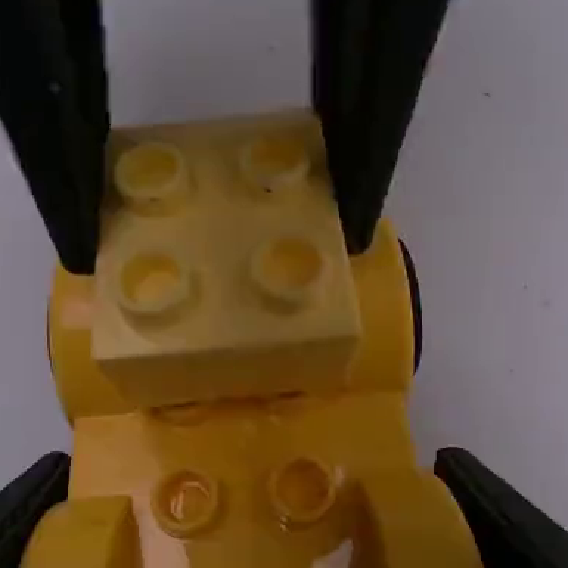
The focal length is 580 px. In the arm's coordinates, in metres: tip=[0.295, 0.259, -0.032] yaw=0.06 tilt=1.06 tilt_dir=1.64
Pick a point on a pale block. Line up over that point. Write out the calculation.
Pale block: pixel (226, 257)
Spot straight below the gripper: (262, 484)
Error right in the picture ≈ -0.004 m
Error up in the picture ≈ 0.018 m
Picture right, in the arm's axes = (cos(yaw), sin(yaw)) = (cos(0.06), sin(0.06)) = (0.998, 0.060)
Picture up, in the arm's axes = (-sin(yaw), cos(yaw)) = (-0.060, 0.998)
Move = error right × picture right + error up × picture up = -0.004 × (0.998, 0.060) + 0.018 × (-0.060, 0.998) = (-0.005, 0.018) m
Goal = tip + move = (0.295, 0.259) + (-0.005, 0.018) = (0.290, 0.277) m
Distance to move = √((-0.005)² + 0.018²) = 0.019 m
Lined up before the move (within 0.02 m)? 0.019 < 0.02, so yes
